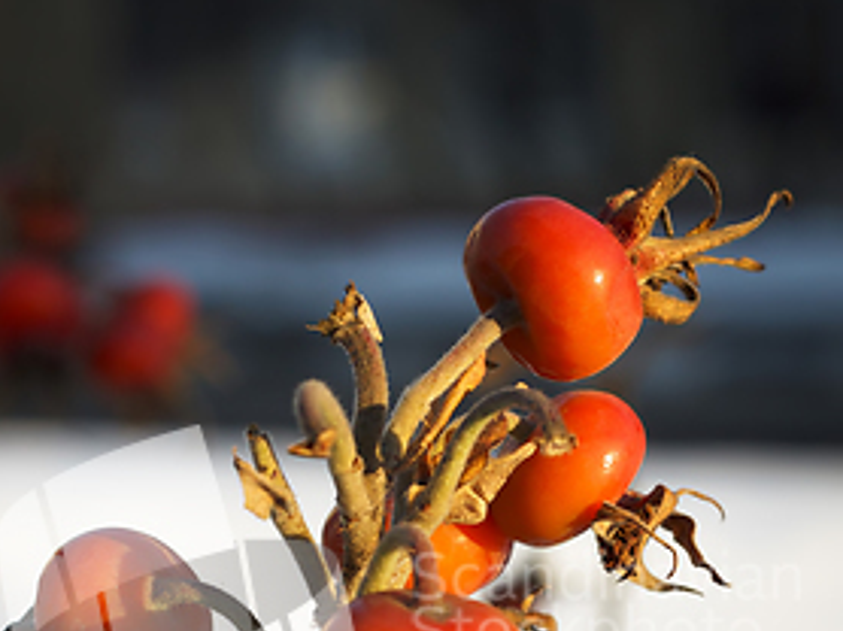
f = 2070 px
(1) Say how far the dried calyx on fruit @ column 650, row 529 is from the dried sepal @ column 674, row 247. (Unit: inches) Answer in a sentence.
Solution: Measured in 3D, the distance from the dried calyx on fruit @ column 650, row 529 to the dried sepal @ column 674, row 247 is 1.3 inches.
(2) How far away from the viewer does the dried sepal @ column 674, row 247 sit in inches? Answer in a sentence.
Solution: The dried sepal @ column 674, row 247 has a depth from the camera of 9.2 inches.
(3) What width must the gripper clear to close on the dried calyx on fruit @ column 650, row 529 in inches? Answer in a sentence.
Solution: The span of the dried calyx on fruit @ column 650, row 529 from edge to edge is 0.5 inches.
